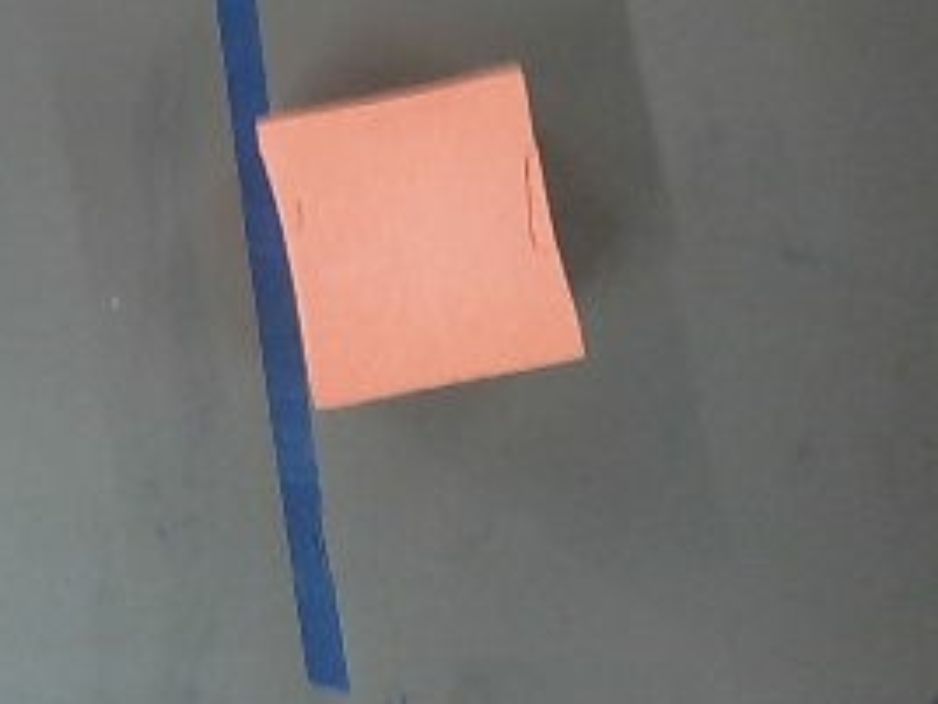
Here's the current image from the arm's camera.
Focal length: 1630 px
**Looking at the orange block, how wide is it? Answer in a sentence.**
My estimate is 5.6 cm.

